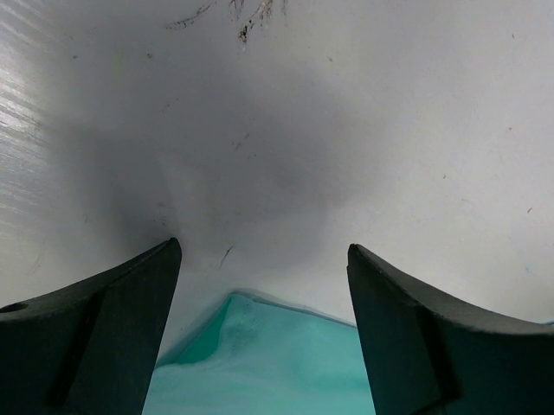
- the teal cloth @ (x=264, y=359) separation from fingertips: 116 millimeters.
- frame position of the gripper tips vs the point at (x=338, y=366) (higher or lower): Higher.
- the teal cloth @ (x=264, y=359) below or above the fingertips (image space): Below.
